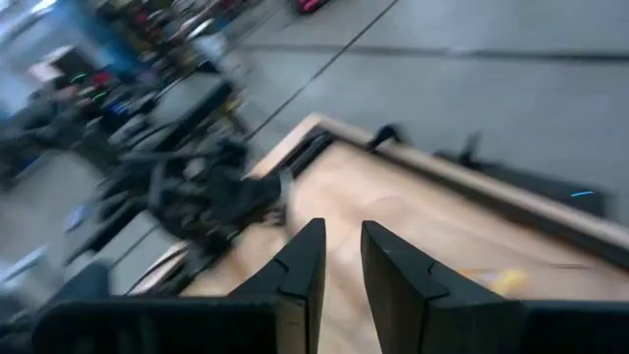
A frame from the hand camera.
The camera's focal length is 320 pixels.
Q: The surface at (363, 39) — depth (centimetres)?
A: 321cm
Q: The surface at (376, 33) and the surface at (614, 297): which is further from the camera?
A: the surface at (376, 33)
Q: What is the range offset of the surface at (440, 18) behind the surface at (300, 332) (centimetres)?
A: 262cm
Q: Distance of the surface at (366, 71) from the lens (centimetres)?
A: 277cm
Q: What is the true 3D distance from the surface at (363, 39) to the surface at (300, 332) (centimetres)?
A: 349cm
Q: Not the pixel distance, the real one: how far is the surface at (376, 33) from the surface at (366, 71) (centimetres)?
A: 62cm
Q: I want to know how far the surface at (72, 250) is from the camera. I need it in centimetres.
A: 97cm
Q: If I drew a straight line from the surface at (72, 250) to the surface at (440, 18), how long would it be (centimetres)?
A: 294cm
